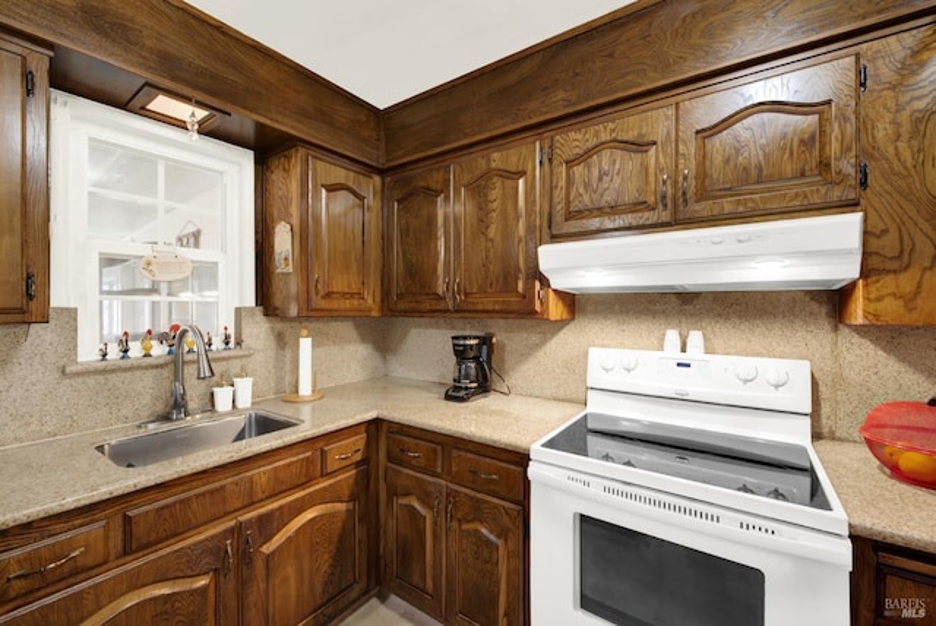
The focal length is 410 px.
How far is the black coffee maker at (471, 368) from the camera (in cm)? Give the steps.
Edge pixels: (473, 334), (466, 401)
Actual size ≈ 33.4 cm
Apparent size = √((473 - 466)² + (401 - 334)²) = 67 px
Depth = focal length × actual size / apparent size = 410 × 33.4 / 67 = 204.4 cm
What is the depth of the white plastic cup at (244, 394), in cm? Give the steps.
Edge pixels: (243, 376), (244, 408)
Actual size ≈ 14.7 cm
Apparent size = √((244 - 243)² + (408 - 376)²) = 32 px
Depth = focal length × actual size / apparent size = 410 × 14.7 / 32 = 188.3 cm
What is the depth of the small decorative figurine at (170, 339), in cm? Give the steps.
Edge pixels: (174, 323), (166, 354)
Actual size ≈ 13.8 cm
Apparent size = √((174 - 166)² + (354 - 323)²) = 32 px
Depth = focal length × actual size / apparent size = 410 × 13.8 / 32 = 176.8 cm
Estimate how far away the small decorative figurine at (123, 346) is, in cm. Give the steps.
Edge pixels: (123, 331), (124, 359)
Actual size ≈ 11.0 cm
Apparent size = √((124 - 123)² + (359 - 331)²) = 28 px
Depth = focal length × actual size / apparent size = 410 × 11.0 / 28 = 161.1 cm
